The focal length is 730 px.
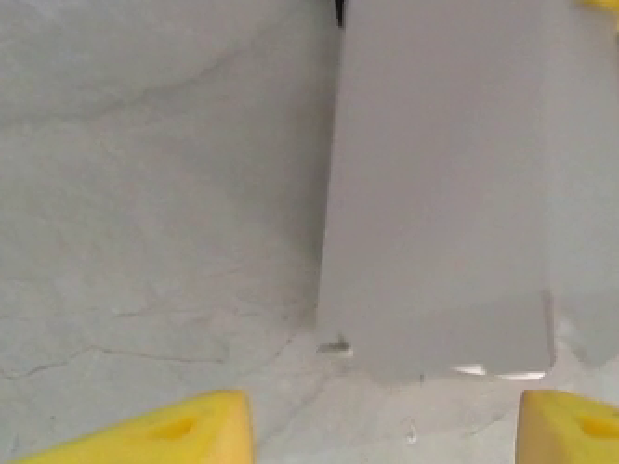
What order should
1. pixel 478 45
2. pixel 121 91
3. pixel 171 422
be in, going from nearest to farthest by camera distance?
pixel 171 422
pixel 478 45
pixel 121 91

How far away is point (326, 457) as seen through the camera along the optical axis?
365mm

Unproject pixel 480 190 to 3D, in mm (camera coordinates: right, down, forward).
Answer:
(60, -15, 251)

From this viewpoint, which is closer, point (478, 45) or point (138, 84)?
point (478, 45)

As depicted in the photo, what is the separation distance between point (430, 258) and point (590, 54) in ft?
0.304

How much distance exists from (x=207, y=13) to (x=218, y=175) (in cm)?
10.3

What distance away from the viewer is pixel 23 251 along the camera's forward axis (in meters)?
0.351

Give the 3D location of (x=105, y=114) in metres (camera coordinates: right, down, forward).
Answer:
(-0.105, -0.062, 0.385)

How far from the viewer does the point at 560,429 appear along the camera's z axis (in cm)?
7.7

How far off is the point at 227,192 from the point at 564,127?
209 mm

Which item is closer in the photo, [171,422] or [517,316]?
[171,422]

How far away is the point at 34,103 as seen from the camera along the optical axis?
0.375m

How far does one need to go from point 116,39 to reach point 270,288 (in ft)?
0.524

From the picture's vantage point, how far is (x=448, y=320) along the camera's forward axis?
0.852 ft

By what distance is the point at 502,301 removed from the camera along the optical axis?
0.772ft

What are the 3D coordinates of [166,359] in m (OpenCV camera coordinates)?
(-0.066, 0.058, 0.356)

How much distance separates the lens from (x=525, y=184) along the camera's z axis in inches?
9.11

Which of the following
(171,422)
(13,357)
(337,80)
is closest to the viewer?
(171,422)

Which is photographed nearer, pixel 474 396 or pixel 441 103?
pixel 441 103

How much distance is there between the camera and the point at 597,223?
223mm

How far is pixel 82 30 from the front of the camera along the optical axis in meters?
0.397

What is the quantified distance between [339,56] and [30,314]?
0.229 meters

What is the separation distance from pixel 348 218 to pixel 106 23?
183mm
